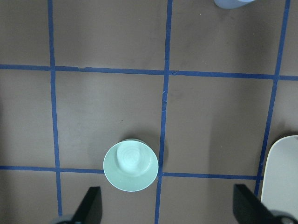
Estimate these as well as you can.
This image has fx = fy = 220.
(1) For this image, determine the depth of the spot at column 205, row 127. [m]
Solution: Approximately 0.490 metres.
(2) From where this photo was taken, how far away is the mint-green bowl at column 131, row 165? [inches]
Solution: Approximately 20.2 inches.
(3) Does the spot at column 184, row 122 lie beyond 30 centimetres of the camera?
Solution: Yes.
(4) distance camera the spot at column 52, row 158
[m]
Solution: Approximately 0.513 metres.
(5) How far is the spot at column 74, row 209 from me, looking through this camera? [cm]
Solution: Approximately 54.3 centimetres.
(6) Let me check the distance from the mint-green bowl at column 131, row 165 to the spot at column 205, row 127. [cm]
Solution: Approximately 19.5 centimetres.
